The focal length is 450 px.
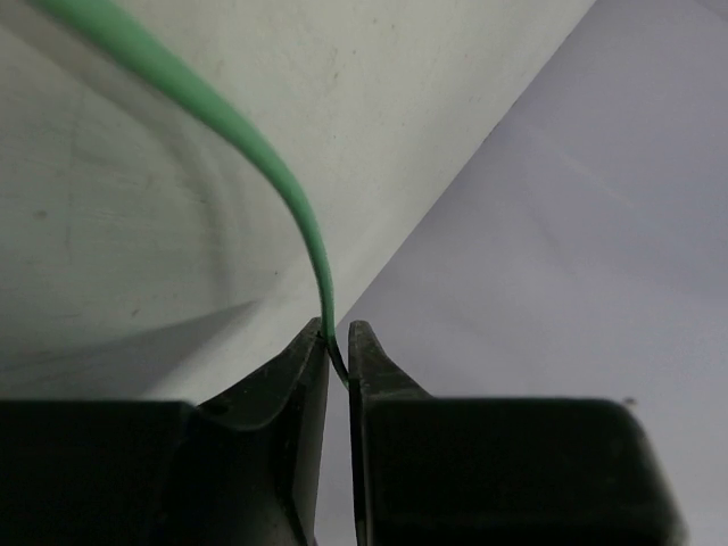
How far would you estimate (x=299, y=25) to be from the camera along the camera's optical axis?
6.1 centimetres

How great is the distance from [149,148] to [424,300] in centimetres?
57.8

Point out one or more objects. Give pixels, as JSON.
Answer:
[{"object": "cable", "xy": [259, 157]}]

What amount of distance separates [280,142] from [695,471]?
0.734 metres

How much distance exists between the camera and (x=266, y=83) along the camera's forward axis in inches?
2.52

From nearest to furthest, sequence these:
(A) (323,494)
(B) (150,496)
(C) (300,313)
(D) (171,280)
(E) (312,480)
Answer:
(B) (150,496), (D) (171,280), (E) (312,480), (C) (300,313), (A) (323,494)

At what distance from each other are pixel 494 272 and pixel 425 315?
109 millimetres

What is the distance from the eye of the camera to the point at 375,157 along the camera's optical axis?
14.7cm

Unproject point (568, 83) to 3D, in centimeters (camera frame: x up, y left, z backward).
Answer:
(25.0, -27.5, -57.1)

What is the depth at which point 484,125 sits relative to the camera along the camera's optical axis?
40.2cm

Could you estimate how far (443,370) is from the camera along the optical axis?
619 mm

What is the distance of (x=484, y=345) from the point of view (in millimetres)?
608

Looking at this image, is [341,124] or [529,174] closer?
[341,124]

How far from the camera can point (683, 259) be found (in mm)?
565

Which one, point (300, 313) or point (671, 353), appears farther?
point (671, 353)

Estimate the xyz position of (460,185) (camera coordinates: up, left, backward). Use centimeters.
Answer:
(12.2, -14.0, -59.8)

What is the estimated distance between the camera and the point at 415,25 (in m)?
0.097

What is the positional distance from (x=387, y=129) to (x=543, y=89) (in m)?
0.538
